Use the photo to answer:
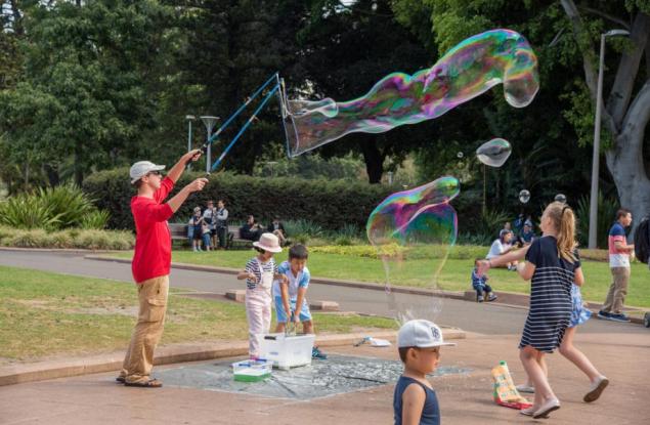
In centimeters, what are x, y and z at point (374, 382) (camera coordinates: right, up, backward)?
(43, -148, -879)

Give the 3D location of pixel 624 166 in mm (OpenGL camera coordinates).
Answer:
(9800, 1505, -33062)

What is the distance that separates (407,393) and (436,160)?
48758 millimetres

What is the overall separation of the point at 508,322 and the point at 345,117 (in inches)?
197

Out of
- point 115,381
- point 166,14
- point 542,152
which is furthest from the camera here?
point 166,14

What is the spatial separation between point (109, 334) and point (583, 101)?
85.9 feet

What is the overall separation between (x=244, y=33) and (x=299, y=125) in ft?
115

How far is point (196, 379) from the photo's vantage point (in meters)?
8.76

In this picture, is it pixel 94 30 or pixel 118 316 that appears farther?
pixel 94 30

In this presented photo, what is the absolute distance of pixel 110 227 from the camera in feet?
116

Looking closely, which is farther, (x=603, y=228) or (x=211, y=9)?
(x=211, y=9)

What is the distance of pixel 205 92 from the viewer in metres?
47.3

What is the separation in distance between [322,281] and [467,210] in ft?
62.0

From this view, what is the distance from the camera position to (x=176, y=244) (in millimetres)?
33750

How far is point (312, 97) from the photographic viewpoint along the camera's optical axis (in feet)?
157

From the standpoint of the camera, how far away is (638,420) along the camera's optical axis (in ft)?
25.0

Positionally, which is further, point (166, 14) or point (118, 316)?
point (166, 14)

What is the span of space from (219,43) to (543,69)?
17339mm

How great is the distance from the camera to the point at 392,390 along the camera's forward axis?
27.9ft

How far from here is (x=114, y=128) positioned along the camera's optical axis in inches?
1847

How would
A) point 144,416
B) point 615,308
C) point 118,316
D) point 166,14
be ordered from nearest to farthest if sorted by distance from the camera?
point 144,416
point 118,316
point 615,308
point 166,14

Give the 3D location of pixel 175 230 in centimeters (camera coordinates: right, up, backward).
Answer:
(-475, -59, -3216)

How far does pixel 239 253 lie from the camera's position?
27.4 metres
